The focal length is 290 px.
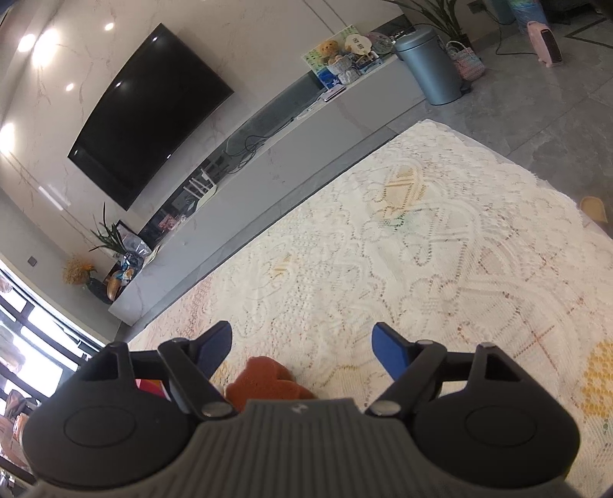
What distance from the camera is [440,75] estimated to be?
1.068 meters

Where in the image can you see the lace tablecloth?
(440, 260)

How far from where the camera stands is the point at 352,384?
0.227 m

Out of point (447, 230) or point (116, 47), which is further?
point (116, 47)

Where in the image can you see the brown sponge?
[267,377]

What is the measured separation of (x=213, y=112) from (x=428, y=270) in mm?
1652

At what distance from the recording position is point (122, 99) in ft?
4.364

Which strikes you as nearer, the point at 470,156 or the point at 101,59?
the point at 470,156

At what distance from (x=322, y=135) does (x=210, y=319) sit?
1.296 m

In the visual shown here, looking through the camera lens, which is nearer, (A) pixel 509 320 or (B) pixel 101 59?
(A) pixel 509 320

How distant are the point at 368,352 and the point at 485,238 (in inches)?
5.86

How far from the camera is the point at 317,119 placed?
1.412 meters

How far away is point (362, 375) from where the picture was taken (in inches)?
8.97

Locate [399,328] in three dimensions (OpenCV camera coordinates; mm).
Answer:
(86, 60, 235)

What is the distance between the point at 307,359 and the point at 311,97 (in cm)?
168.2

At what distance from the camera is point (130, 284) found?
2083 mm

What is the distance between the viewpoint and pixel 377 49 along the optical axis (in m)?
1.272

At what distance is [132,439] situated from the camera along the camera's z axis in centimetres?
4.3

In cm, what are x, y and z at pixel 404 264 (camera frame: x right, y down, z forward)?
(10.2, 0.6, 27.2)
